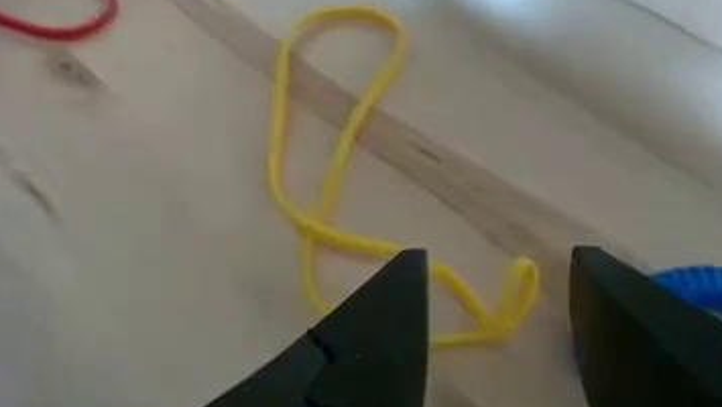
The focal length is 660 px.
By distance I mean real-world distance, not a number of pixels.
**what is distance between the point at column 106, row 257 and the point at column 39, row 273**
Roughly 1.4 centimeters

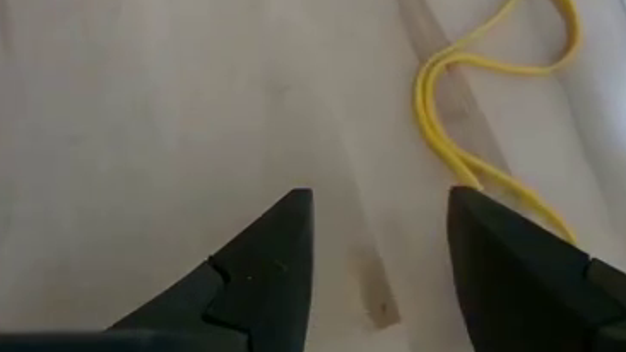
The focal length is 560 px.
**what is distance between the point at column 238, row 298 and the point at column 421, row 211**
Roughly 10.2 centimeters

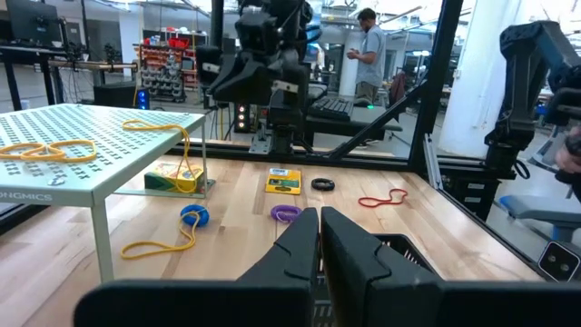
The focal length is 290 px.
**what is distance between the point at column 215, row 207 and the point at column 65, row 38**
Roughly 463.2 centimeters

